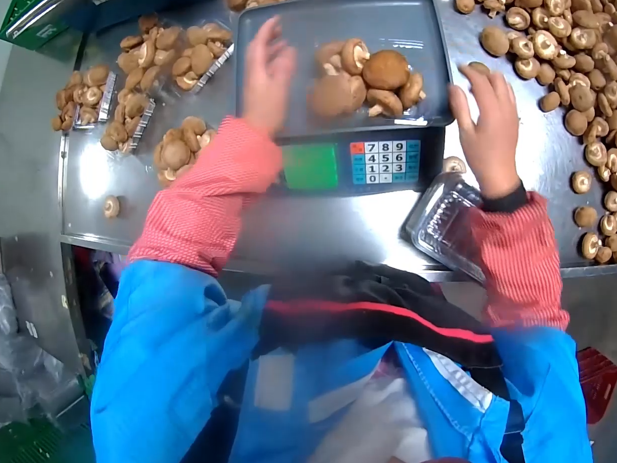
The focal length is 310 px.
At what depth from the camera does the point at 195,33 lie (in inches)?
19.72

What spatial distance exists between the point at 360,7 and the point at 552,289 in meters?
0.470

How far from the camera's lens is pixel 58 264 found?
0.707 meters

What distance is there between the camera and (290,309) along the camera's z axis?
26.4cm

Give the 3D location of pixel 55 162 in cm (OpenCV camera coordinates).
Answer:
(-75.9, -18.4, 66.8)

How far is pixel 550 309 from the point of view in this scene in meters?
0.266

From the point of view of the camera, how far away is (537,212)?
261mm

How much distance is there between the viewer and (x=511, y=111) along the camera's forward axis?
0.845ft

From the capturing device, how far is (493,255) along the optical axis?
0.296m

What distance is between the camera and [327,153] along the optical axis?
1.553ft

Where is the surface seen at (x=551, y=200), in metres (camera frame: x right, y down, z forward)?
(0.480, -0.051, 0.469)

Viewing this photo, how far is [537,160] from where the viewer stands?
1.552ft

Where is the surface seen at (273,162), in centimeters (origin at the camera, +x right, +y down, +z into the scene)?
(-4.2, -8.1, 35.8)
